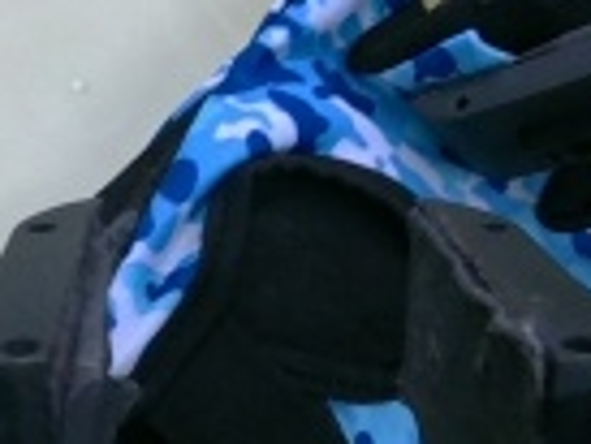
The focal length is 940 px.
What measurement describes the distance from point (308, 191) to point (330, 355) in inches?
1.16

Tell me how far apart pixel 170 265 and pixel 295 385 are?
0.03 m

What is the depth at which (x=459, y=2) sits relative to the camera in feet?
0.58

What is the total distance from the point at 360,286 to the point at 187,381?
0.125 ft

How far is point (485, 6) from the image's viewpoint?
17.6cm

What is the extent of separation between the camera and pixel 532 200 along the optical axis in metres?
0.19

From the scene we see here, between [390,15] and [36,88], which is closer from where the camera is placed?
[390,15]

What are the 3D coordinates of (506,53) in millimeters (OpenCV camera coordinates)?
(39, -32, 181)

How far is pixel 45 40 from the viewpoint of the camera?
0.22 metres

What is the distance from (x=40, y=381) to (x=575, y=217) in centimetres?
13.8

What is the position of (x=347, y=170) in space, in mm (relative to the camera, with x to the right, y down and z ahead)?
(9, -9, 170)

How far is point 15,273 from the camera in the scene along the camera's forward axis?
0.08 m

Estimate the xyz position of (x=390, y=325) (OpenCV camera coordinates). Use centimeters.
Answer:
(1.7, 1.9, 17.7)

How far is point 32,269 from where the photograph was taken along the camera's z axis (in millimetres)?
86

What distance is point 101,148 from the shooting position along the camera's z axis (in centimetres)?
20.9

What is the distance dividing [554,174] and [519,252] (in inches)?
3.96

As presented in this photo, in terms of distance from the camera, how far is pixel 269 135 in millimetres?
164

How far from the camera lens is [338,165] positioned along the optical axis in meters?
0.17
